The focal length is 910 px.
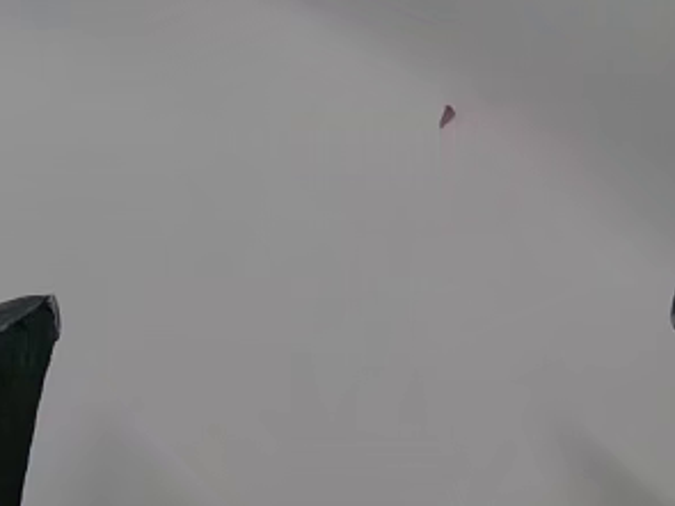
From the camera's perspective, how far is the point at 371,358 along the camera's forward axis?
0.158 m

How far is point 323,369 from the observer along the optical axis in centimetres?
15.5

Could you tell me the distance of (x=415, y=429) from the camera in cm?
14.9

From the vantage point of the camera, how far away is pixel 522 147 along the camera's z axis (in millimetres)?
196

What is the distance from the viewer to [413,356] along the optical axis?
0.158m

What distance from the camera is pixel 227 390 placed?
5.86 inches

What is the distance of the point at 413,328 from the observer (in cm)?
16.2

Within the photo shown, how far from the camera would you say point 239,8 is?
218 mm

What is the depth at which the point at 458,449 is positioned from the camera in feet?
0.479
